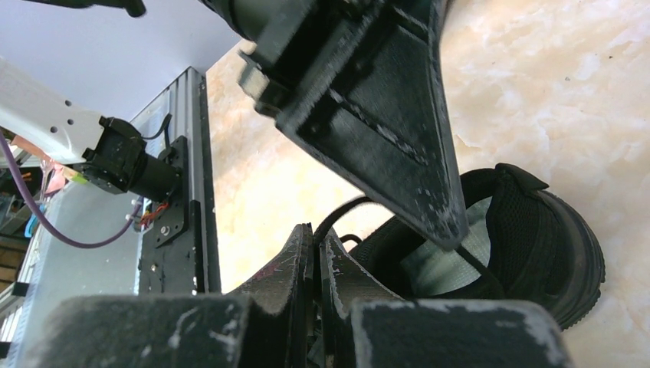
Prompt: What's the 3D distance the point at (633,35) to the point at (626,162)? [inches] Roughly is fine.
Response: 4 inches

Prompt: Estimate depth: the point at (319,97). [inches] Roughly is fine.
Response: 5 inches

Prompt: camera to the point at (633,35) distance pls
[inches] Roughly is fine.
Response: 10 inches

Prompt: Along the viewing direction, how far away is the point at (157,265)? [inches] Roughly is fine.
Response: 18 inches

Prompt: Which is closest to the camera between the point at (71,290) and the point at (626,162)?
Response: the point at (626,162)

